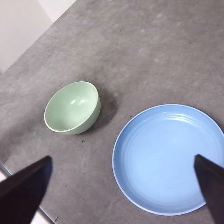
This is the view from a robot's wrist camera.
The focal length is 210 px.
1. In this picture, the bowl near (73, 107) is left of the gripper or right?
left
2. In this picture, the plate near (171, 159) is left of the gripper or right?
right
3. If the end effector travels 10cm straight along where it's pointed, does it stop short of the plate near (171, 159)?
yes
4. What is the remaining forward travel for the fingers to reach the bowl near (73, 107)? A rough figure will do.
41cm
